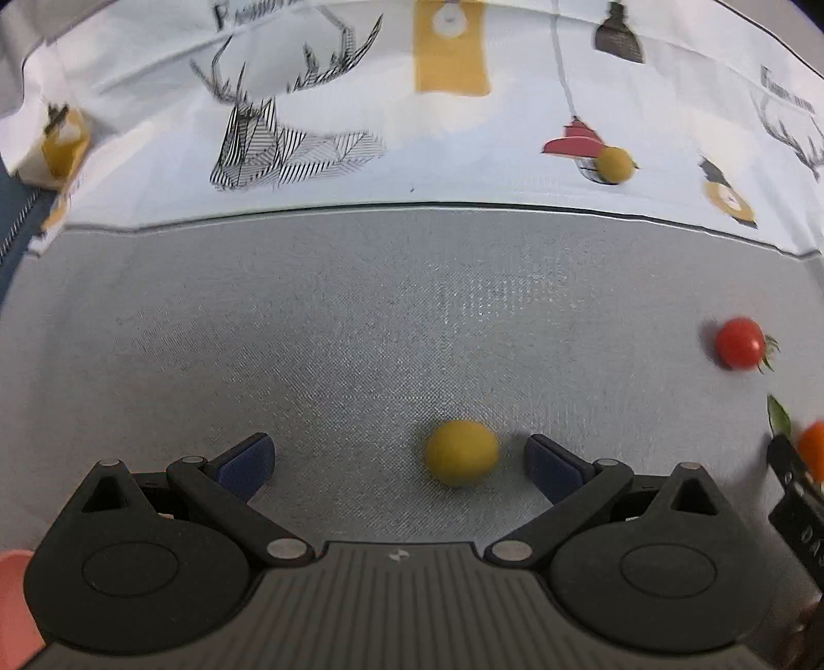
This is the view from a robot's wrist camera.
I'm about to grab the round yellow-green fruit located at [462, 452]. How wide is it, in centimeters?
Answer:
2.7
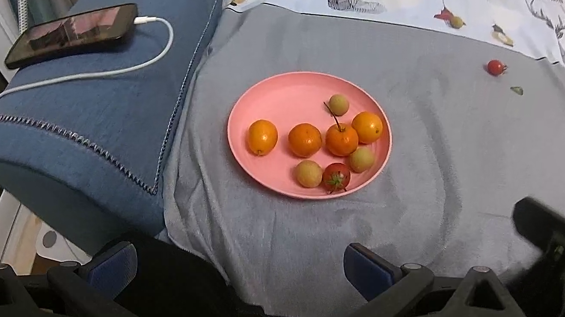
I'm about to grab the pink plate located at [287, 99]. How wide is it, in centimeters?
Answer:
20.0
